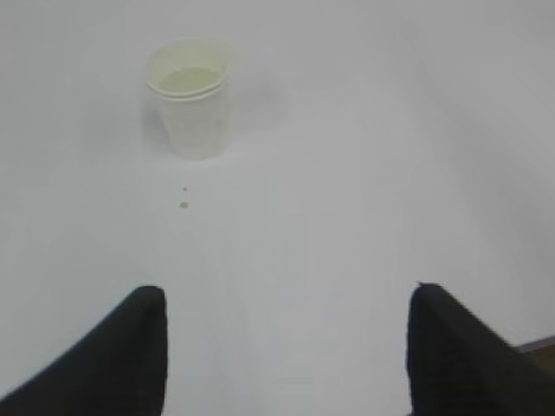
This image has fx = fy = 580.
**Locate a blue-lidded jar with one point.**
This image doesn't seem to have a blue-lidded jar in it.

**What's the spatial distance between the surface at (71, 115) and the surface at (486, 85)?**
406mm

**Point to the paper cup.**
(191, 97)

